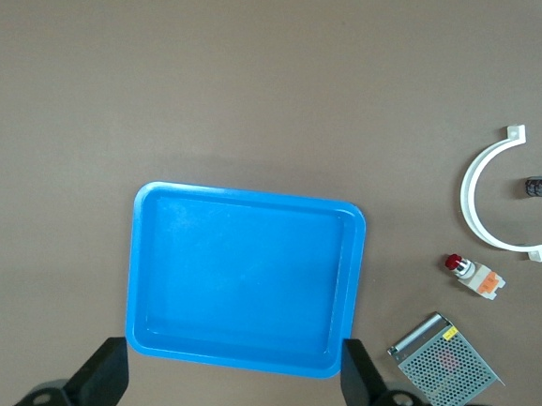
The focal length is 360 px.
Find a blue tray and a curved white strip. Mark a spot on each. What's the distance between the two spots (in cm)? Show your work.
Blue tray: at (245, 276), depth ≈ 55.6 cm
Curved white strip: at (536, 252), depth ≈ 51.4 cm
Difference across the image ≈ 41.9 cm
Depth difference = 55.6 − 51.4 = 4.2 cm
Distance = √(difference across the image² + depth difference²) = √(41.9² + 4.2²) = 42.1 cm
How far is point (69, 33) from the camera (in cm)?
53.4
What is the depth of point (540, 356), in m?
0.552
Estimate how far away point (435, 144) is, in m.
0.527
